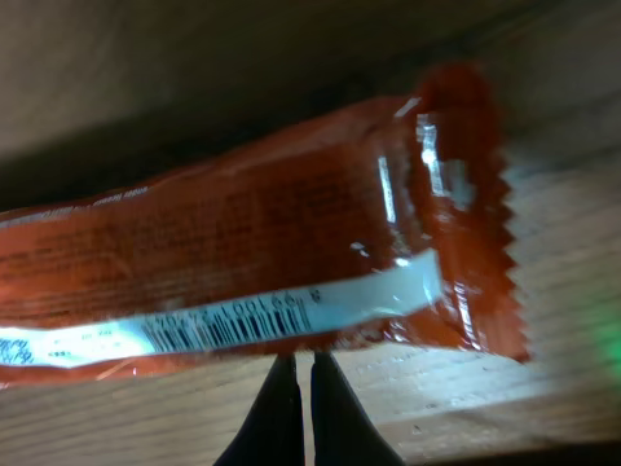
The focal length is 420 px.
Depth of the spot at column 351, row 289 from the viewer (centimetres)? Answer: 7.8 centimeters
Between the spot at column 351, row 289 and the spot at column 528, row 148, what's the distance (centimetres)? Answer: 4.1 centimeters
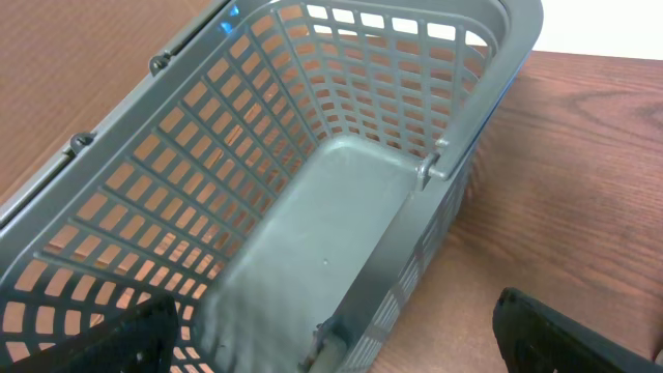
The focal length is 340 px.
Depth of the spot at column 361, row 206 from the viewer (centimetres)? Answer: 46.7 centimeters
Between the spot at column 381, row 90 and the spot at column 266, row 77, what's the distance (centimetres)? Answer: 13.8 centimeters
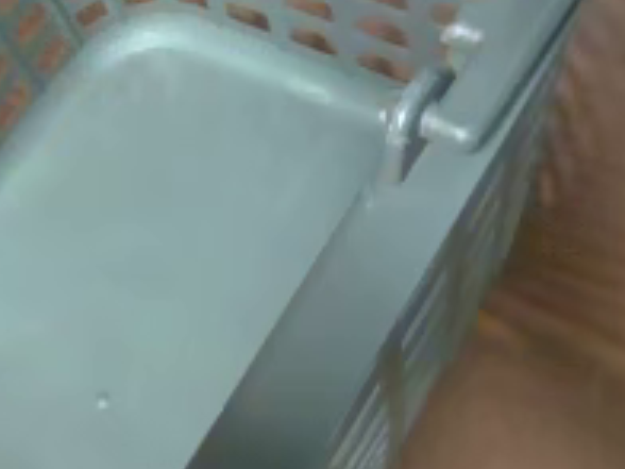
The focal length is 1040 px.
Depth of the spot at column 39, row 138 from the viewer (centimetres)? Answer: 49.6 centimeters
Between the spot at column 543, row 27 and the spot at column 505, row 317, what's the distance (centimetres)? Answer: 29.4 centimeters
